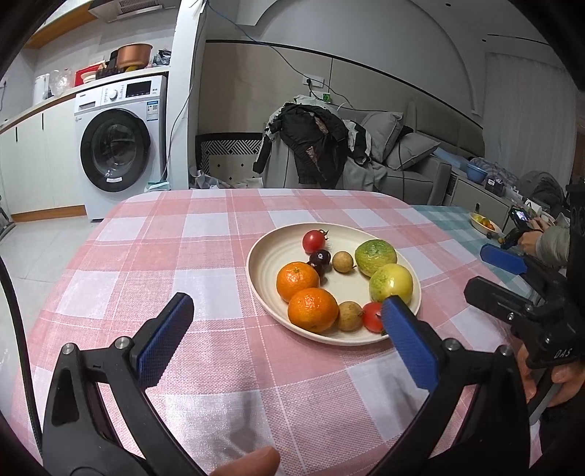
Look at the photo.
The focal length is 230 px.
Operator: What's the length of the vector from the point at x=377, y=48 to the point at x=162, y=72? Answer in inches.
Robot: About 93.0 in.
Operator: What's the camera's distance to the point at x=434, y=240? Answer in inches.
Robot: Approximately 15.6 in.
Operator: How far does the point at x=199, y=247 sit from the point at x=343, y=420? Answer in inches.
Robot: About 10.3 in.
Operator: Can you tell me which is farther away, the point at x=276, y=295 or the point at x=343, y=420?
Robot: The point at x=276, y=295 is further away.
Operator: Say how far the point at x=276, y=295 is from the point at x=265, y=415. Answer in inches.
Robot: approx 4.9 in
Operator: Is the point at x=162, y=72 at less than 93 in from the camera?
Robot: Yes
Operator: Find the distance between the point at x=199, y=247 and the camera. Answer in inches.
Robot: It's 11.3 in away.
Operator: How far from the camera would you say the point at x=265, y=415 is? Answer in inches.
Robot: Roughly 4.8 in from the viewpoint.
